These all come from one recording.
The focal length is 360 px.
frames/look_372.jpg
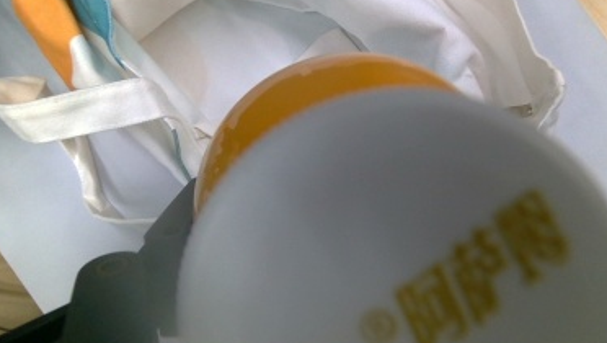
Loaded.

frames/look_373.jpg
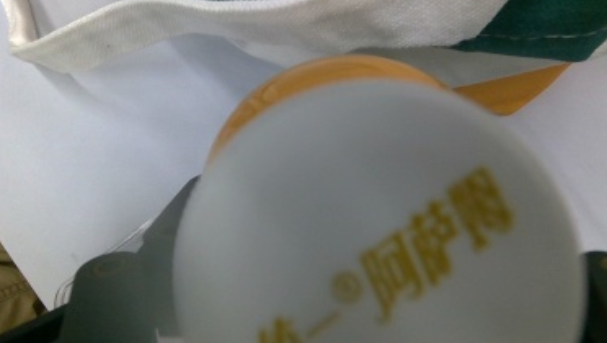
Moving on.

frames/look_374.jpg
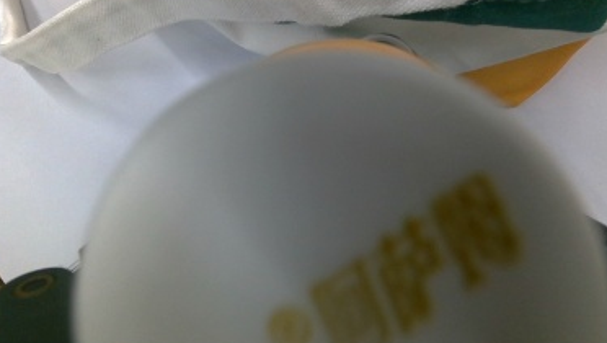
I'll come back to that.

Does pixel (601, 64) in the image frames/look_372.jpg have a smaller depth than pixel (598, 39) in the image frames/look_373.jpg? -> No
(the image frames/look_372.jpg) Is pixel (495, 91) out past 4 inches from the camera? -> Yes
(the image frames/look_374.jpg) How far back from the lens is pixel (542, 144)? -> About 6.9 inches
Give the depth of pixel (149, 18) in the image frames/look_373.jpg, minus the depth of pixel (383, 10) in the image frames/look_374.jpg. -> 1.5 inches
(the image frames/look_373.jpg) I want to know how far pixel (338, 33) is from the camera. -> About 3.7 inches
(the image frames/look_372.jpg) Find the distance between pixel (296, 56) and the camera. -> About 11.1 inches
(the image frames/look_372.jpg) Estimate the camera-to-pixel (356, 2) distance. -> About 7.9 inches
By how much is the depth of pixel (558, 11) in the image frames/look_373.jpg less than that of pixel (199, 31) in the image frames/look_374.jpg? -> 4.3 inches
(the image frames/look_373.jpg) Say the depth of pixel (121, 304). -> About 2.5 inches
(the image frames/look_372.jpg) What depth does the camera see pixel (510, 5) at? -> About 7.2 inches
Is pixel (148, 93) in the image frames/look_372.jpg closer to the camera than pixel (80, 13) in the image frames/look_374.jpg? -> No
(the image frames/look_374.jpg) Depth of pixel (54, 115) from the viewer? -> About 8.1 inches
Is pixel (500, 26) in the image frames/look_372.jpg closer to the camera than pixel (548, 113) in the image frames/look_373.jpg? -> No
